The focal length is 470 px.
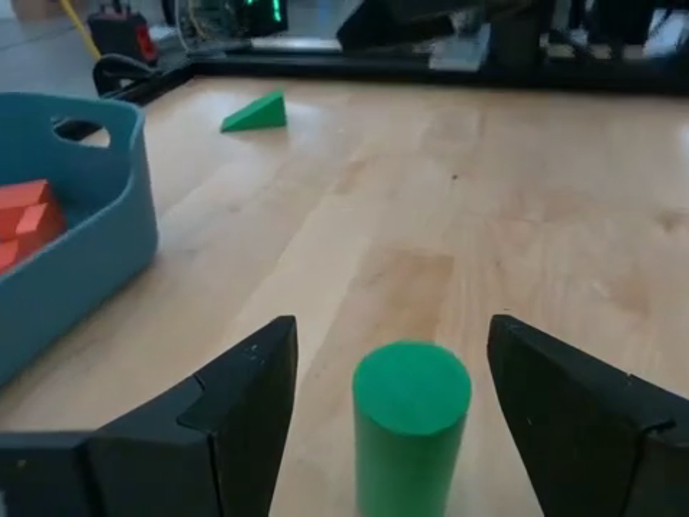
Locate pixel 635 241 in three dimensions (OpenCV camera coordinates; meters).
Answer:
(0.160, -0.009, 0.253)

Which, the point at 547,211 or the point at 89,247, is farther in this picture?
the point at 547,211

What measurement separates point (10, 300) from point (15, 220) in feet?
0.346

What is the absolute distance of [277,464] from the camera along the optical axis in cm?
8.9

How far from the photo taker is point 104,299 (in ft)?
0.757

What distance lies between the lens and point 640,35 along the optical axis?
0.683m

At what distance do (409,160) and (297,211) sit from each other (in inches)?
4.05

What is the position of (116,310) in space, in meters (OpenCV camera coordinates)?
(-0.114, 0.026, 0.232)

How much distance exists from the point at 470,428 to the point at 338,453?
4.9cm

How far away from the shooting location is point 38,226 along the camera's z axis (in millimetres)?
243

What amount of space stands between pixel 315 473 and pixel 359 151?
260 mm

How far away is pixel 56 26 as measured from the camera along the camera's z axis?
4.656 m

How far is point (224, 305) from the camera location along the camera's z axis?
231 millimetres

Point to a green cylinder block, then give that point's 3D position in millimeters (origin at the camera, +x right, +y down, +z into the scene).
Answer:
(411, 418), at (16, 38, 110)

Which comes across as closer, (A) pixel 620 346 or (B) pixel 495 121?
(A) pixel 620 346

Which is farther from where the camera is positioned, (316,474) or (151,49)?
(151,49)

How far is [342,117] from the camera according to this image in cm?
42.6

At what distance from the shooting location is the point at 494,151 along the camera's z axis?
1.153 ft
